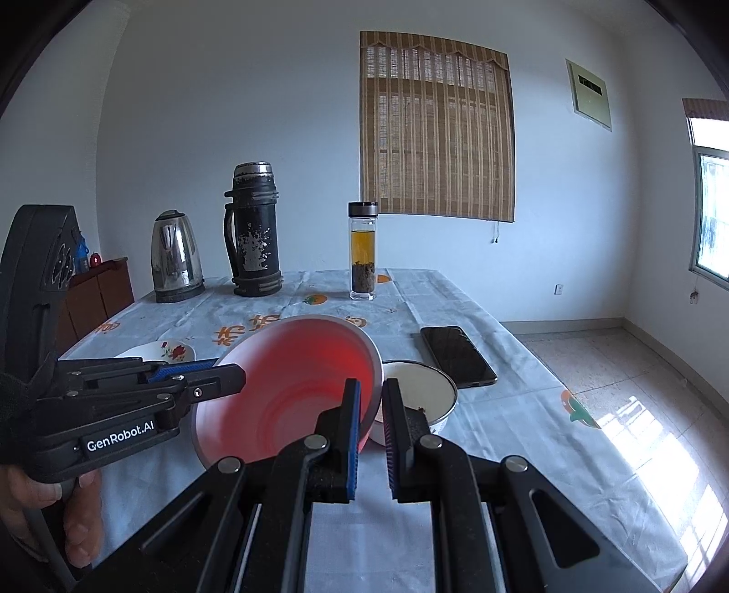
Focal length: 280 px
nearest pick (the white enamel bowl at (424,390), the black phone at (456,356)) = white enamel bowl
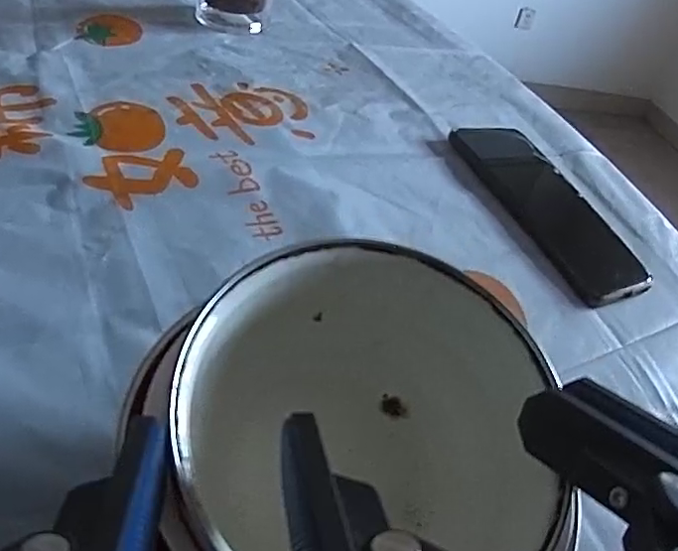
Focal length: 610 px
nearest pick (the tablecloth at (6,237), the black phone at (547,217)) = tablecloth
